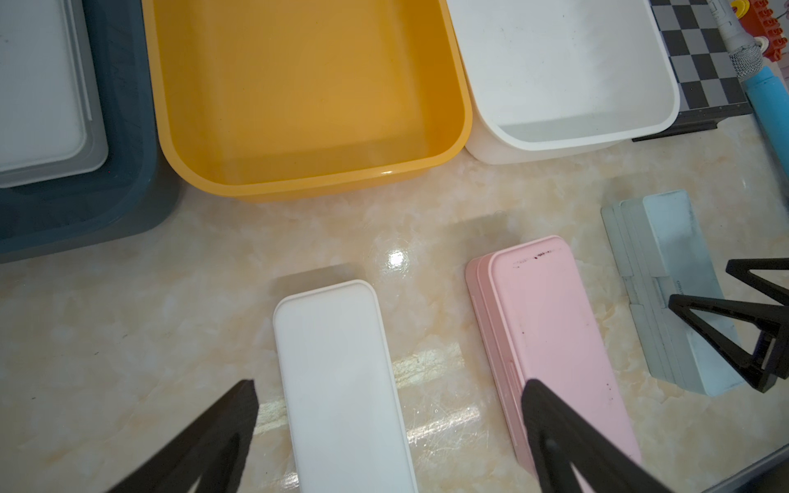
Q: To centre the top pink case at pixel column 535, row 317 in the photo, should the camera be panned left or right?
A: right
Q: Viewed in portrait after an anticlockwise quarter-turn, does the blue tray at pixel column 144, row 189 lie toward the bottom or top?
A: bottom
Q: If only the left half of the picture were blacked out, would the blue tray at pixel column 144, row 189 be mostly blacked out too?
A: yes
